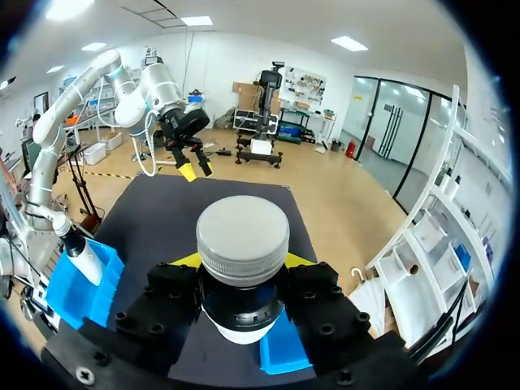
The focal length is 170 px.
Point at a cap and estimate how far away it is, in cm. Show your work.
Location: (242, 231)
Opposite edges: (197, 241), (288, 241)
Size in pixels = 288 - 197 = 91 px
Physical size ≈ 4.2 cm
Distance from the camera = focal length × physical size / size in pixels = 170 × 4.2 / 91 = 7.8 cm
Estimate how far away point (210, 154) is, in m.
2.60
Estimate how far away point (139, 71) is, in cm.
256.3
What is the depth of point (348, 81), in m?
3.41
